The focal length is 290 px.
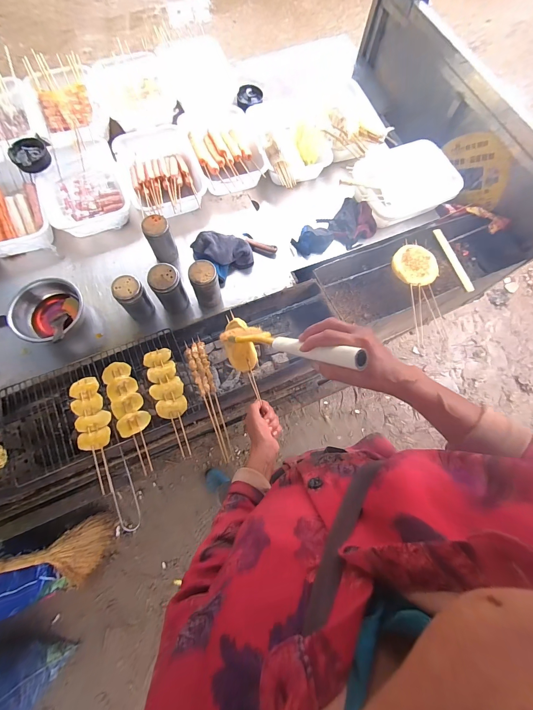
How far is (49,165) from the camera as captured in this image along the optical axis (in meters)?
0.757

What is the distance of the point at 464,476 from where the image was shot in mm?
257

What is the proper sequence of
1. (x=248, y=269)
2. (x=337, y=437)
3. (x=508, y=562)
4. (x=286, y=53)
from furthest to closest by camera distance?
1. (x=337, y=437)
2. (x=286, y=53)
3. (x=248, y=269)
4. (x=508, y=562)

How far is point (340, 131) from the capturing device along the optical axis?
0.796 metres

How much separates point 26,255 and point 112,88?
21.66 inches

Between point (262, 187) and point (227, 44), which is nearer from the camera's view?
point (262, 187)

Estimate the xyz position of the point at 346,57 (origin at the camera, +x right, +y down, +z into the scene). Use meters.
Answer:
(0.291, -1.084, 1.057)

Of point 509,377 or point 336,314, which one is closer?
point 336,314

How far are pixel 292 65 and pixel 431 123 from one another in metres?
0.516

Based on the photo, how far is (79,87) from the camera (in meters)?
0.862

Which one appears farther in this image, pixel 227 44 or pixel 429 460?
pixel 227 44

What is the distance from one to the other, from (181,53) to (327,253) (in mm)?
782

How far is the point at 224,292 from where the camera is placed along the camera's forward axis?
2.547 feet

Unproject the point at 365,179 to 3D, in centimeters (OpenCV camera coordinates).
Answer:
(27.3, -48.8, 80.4)

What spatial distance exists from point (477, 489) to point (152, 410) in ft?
1.928

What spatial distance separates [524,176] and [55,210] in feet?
4.017

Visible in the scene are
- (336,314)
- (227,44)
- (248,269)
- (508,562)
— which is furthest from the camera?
(227,44)

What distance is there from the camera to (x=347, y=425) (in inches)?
55.92

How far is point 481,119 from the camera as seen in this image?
30.78 inches

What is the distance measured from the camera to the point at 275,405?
0.917 meters

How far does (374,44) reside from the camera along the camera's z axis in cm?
96.5

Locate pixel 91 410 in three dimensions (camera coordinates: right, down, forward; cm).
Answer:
(-37.0, 11.7, 61.4)

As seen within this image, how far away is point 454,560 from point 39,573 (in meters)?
1.319
